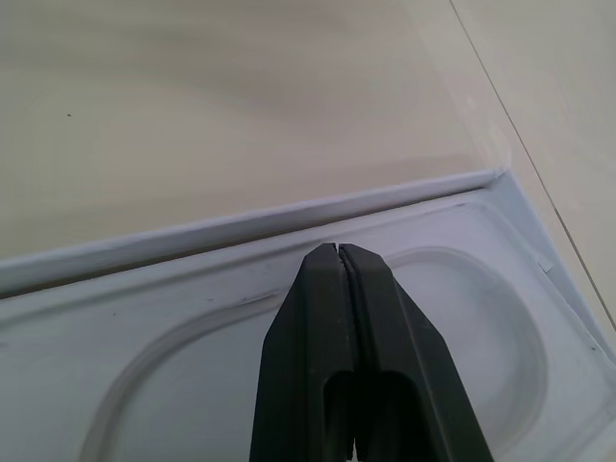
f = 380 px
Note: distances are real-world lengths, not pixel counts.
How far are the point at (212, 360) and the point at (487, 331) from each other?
8.5 cm
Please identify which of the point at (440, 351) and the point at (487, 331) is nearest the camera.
The point at (440, 351)
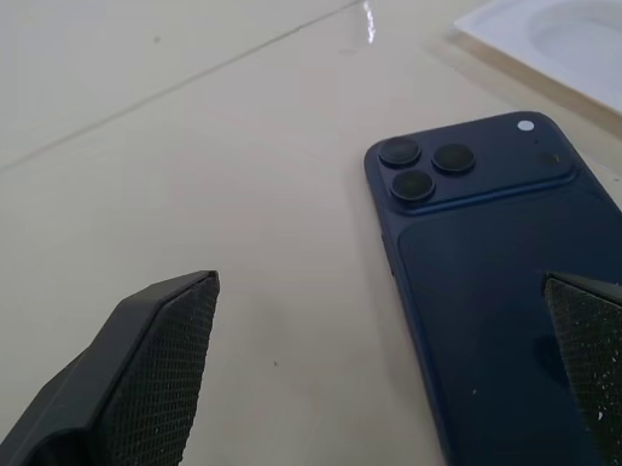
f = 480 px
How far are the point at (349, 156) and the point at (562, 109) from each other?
9.3 cm
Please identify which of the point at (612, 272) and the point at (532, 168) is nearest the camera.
The point at (612, 272)
